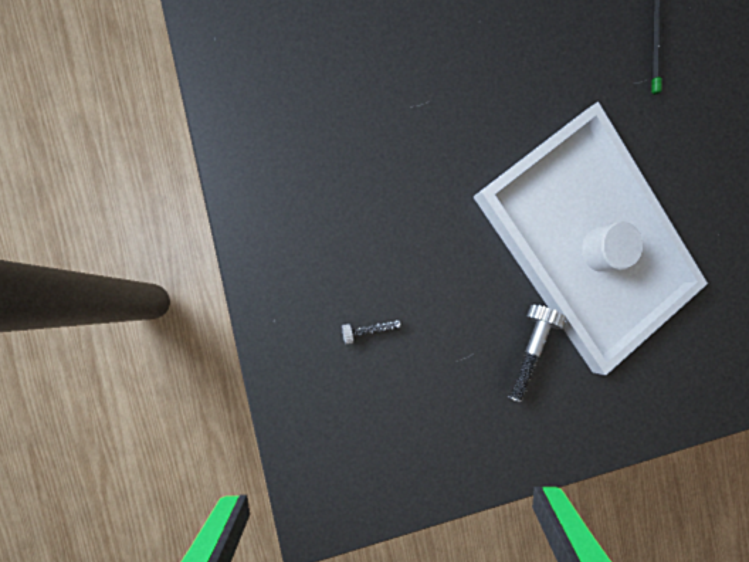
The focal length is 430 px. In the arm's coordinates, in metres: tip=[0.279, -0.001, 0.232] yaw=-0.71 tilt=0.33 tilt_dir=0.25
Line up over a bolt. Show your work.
Bolt: pixel (368, 329)
Where the gripper would land: (333, 376)
Offset right in the image: about 0.027 m
Offset up in the image: about 0.036 m
Image right, in the arm's axes = (cos(yaw), sin(yaw)) = (cos(-0.71), sin(-0.71)) = (0.758, -0.652)
Image up, in the arm's axes = (-sin(yaw), cos(yaw)) = (0.652, 0.758)
Move = offset right * image right + offset up * image up = 0.027 * (0.758, -0.652) + 0.036 * (0.652, 0.758) = (0.044, 0.010) m
Target = tip + move = (0.279, -0.001) + (0.044, 0.010) = (0.323, 0.009) m
Distance to move = sqrt(0.044^2 + 0.010^2) = 0.045 m
Lined up to begin with (within 0.02 m)? 0.045 >= 0.02, so no
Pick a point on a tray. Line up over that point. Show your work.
Tray: pixel (559, 222)
Where the gripper would land: (333, 376)
Offset right in the image: about 0.193 m
Offset up in the image: about 0.121 m
Image right, in the arm's axes = (cos(yaw), sin(yaw)) = (cos(-0.71), sin(-0.71)) = (0.758, -0.652)
Image up, in the arm's axes = (-sin(yaw), cos(yaw)) = (0.652, 0.758)
Move = offset right * image right + offset up * image up = 0.193 * (0.758, -0.652) + 0.121 * (0.652, 0.758) = (0.225, -0.034) m
Target = tip + move = (0.279, -0.001) + (0.225, -0.034) = (0.504, -0.035) m
Distance to move = sqrt(0.225^2 + (-0.034)^2) = 0.228 m
Lined up to begin with (within 0.02 m)? 0.228 >= 0.02, so no
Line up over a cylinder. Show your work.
Cylinder: pixel (612, 247)
Where the gripper would land: (333, 376)
Offset right in the image: about 0.222 m
Offset up in the image: about 0.096 m
Image right, in the arm's axes = (cos(yaw), sin(yaw)) = (cos(-0.71), sin(-0.71)) = (0.758, -0.652)
Image up, in the arm's axes = (-sin(yaw), cos(yaw)) = (0.652, 0.758)
Move = offset right * image right + offset up * image up = 0.222 * (0.758, -0.652) + 0.096 * (0.652, 0.758) = (0.231, -0.072) m
Target = tip + move = (0.279, -0.001) + (0.231, -0.072) = (0.510, -0.073) m
Distance to move = sqrt(0.231^2 + (-0.072)^2) = 0.242 m
Lined up to begin with (within 0.02 m)? 0.242 >= 0.02, so no
